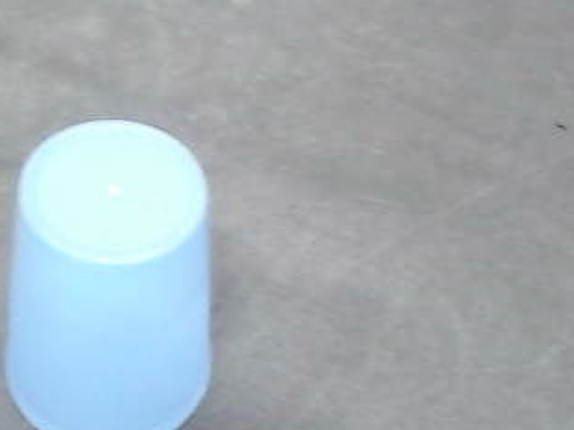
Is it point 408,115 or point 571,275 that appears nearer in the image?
point 571,275

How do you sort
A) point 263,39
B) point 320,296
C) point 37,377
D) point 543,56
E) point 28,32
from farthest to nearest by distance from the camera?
point 543,56
point 263,39
point 28,32
point 320,296
point 37,377

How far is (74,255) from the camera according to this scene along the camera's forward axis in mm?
235

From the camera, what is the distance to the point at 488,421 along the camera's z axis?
0.348 metres

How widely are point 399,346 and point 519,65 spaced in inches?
7.98

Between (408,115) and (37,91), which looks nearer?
(37,91)

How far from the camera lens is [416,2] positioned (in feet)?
1.663

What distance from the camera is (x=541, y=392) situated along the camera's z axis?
361 millimetres

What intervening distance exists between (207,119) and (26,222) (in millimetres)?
192

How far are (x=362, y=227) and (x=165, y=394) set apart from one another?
5.56 inches

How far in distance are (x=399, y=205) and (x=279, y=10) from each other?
5.71 inches

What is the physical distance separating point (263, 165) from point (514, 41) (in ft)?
0.591

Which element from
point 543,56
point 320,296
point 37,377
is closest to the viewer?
point 37,377

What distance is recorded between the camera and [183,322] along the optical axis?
27.4 cm

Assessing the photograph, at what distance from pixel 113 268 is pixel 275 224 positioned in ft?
0.521

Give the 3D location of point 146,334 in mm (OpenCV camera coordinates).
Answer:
(-45, 38, 262)

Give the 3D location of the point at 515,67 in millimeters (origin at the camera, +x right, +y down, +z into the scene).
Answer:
(124, -80, 486)

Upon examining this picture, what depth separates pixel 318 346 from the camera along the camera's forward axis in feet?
1.160

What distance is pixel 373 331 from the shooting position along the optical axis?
0.364 metres

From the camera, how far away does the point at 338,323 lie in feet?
1.190

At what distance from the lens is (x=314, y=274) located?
1.235ft

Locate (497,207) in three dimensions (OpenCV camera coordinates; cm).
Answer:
(10.0, -0.3, 42.1)
